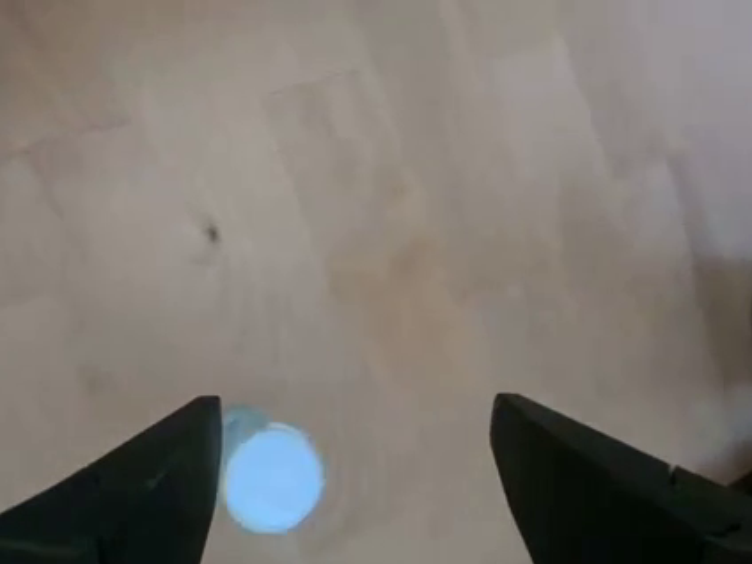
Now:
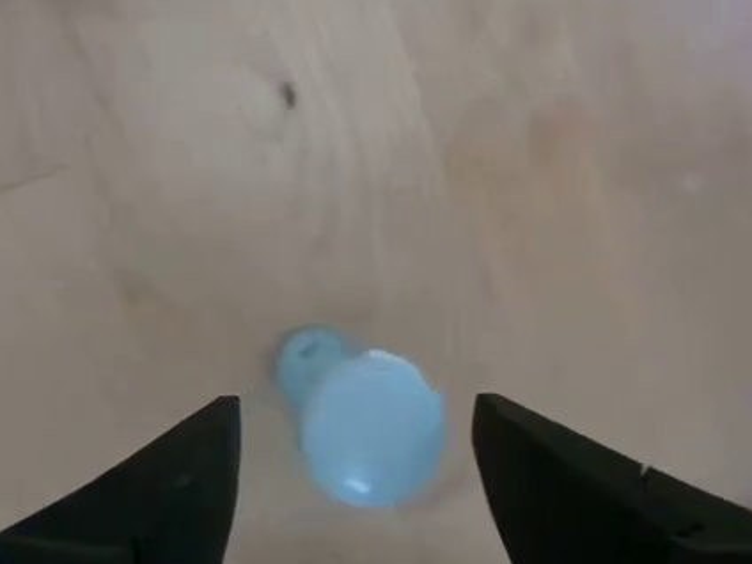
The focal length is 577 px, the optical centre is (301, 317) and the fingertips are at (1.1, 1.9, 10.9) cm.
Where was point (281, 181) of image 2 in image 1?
[208, 297]
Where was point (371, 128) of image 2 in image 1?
[276, 256]
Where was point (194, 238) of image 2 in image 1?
[142, 341]
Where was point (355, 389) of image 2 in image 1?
[259, 453]
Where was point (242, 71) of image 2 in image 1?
[178, 218]
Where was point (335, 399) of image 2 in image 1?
[243, 461]
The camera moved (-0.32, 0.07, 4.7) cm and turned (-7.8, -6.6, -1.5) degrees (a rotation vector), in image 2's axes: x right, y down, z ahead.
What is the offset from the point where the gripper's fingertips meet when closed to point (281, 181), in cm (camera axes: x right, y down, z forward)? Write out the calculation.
In image 1: (208, 297)
Lens distortion: small
Without the rotation = (208, 297) rotated by (7.8, 6.6, 1.5) degrees = (276, 217)
Disparity in y = 217 − 181 = 36 px
Pixels from centre = 217 − 317 = -100 px
Depth = (focal length × move down − pixels from centre × move ahead) / disparity = (577 × 0.07 − (-100) × 4.7) / 36 = (40.39 − (-470)) / 36 = 510.39 / 36 = 14.2 cm
Right of the camera = (x − centre x) × depth / focal length = (281 − 301) × 14.2 / 577 = -0.5 cm
Down from the camera = (y − centre y) × depth / focal length = (181 − 317) × 14.2 / 577 = -3.3 cm
Offset = (right, down, depth) − fingertips = (-0.5, -3.3, 14.2) − (1.1, 1.9, 10.9) = (-1.6, -5.2, 3.3) cm
Would closing now pinch that exact spot? no
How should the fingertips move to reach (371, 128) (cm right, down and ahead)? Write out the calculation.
In image 1: (276, 256)
Lens distortion: small
Without the rotation = (276, 256) rotated by (7.8, 6.6, 1.5) degrees = (346, 175)
Disparity in y = 175 − 128 = 47 px
Pixels from centre = 175 − 317 = -142 px
Depth = (focal length × move down − pixels from centre × move ahead) / disparity = (577 × 0.07 − (-142) × 4.7) / 47 = (40.39 − (-667.4)) / 47 = 707.79 / 47 = 15.1 cm
Right of the camera = (x − centre x) × depth / focal length = (371 − 301) × 15.1 / 577 = 1.8 cm
Down from the camera = (y − centre y) × depth / focal length = (128 − 317) × 15.1 / 577 = -4.9 cm
Offset = (right, down, depth) − fingertips = (1.8, -4.9, 15.1) − (1.1, 1.9, 10.9) = (0.7, -6.8, 4.2) cm
Would closing now pinch that exact spot? no
